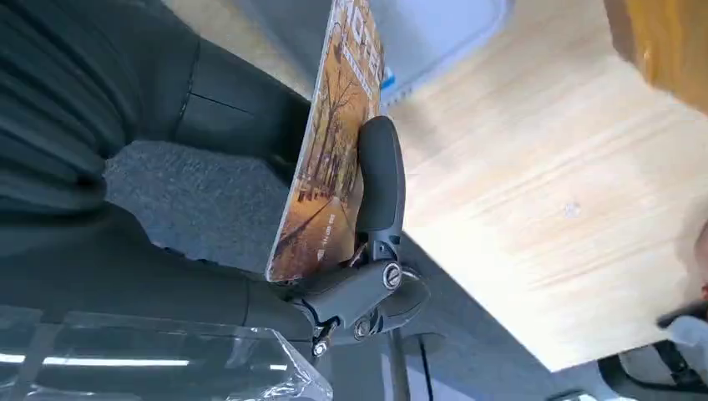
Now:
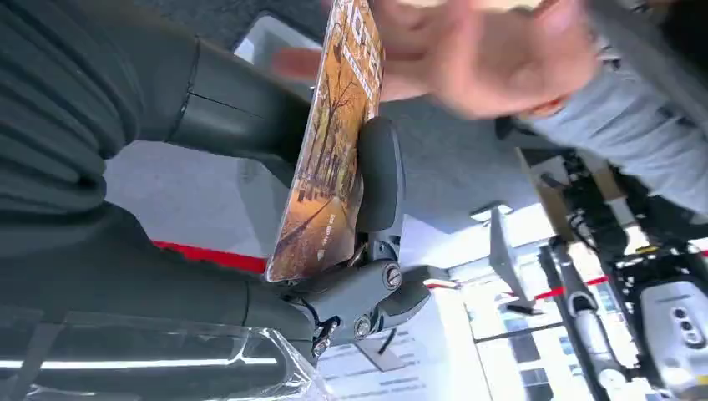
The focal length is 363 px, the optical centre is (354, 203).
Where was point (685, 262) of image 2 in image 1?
out of view
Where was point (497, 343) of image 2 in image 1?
out of view
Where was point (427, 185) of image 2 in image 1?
[491, 369]
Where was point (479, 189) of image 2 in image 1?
[553, 376]
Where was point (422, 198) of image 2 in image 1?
[484, 382]
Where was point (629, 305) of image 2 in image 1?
out of view
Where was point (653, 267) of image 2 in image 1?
out of view
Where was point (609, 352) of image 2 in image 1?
out of view
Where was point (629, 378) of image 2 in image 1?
out of view
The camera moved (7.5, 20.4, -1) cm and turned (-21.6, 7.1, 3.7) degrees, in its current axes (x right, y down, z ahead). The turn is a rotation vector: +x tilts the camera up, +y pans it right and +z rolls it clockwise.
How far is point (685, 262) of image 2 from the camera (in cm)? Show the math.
Same point in image 1: out of view, so can't triangulate
Estimated depth ~ 131.1 cm
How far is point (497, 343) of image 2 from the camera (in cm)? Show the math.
Same point in image 1: out of view, so can't triangulate
Estimated depth ~ 419.9 cm
